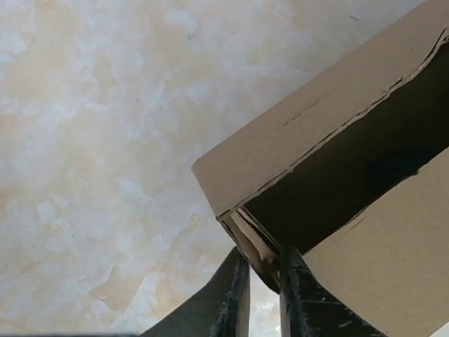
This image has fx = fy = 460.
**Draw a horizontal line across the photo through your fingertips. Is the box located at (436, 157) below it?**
no

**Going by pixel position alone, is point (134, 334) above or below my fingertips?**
below

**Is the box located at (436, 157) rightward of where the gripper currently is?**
yes

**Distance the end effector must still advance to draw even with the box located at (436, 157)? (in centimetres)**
4.3

